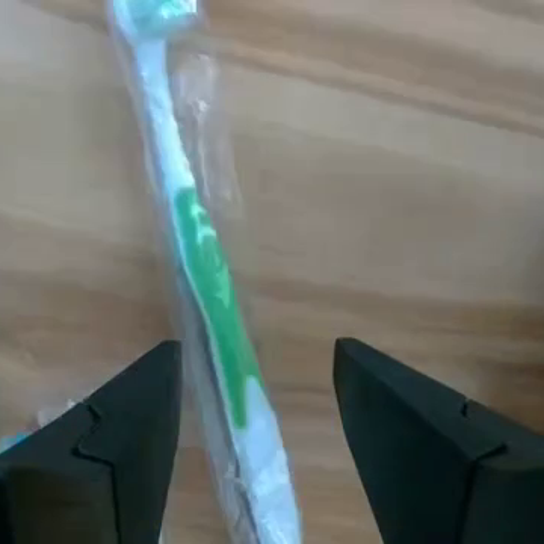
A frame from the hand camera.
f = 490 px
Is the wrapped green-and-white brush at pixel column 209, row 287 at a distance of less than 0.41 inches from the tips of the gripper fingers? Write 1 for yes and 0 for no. 0
